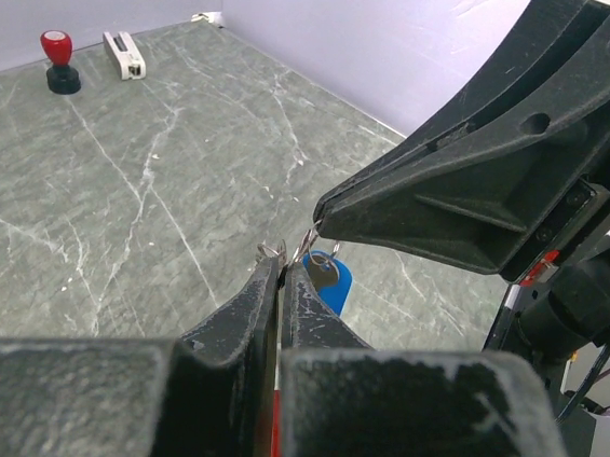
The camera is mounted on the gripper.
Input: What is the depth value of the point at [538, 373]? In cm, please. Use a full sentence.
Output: The estimated depth of the point at [538, 373] from the camera is 44.4 cm.
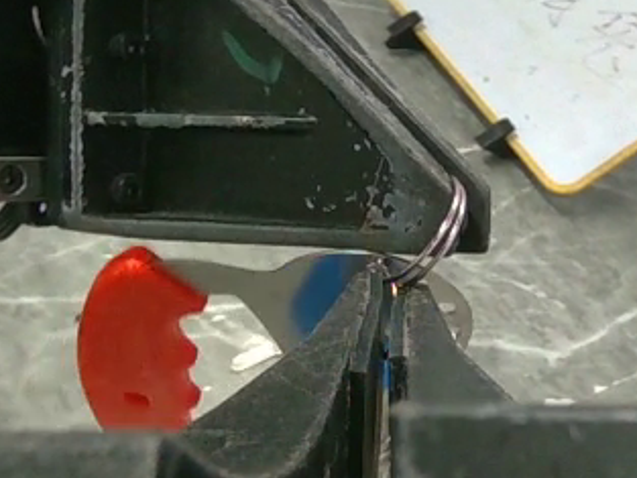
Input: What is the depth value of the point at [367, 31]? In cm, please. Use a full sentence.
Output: The estimated depth of the point at [367, 31] from the camera is 73.3 cm.
